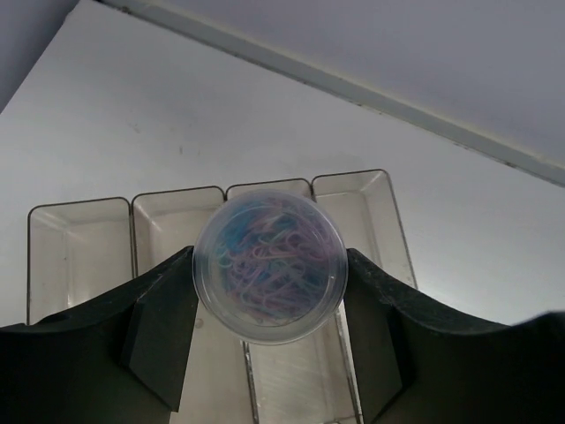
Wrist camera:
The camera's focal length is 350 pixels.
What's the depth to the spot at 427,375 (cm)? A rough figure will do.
6 centimetres.

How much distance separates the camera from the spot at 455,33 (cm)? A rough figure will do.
34 centimetres.

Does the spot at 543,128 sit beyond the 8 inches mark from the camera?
Yes.

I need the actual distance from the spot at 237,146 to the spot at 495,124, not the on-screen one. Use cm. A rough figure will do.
33 centimetres.

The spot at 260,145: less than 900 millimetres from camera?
Yes.

